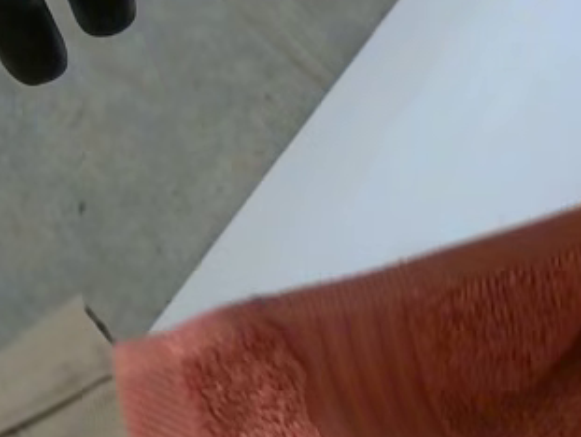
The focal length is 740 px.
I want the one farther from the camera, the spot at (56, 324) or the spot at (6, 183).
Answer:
spot at (6, 183)
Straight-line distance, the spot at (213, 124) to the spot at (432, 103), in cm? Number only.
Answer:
22.7
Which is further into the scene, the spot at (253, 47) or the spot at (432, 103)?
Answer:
spot at (253, 47)
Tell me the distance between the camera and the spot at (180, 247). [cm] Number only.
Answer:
59.5
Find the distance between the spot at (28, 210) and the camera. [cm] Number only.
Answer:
55.5
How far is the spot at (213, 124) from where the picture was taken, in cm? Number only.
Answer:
59.5
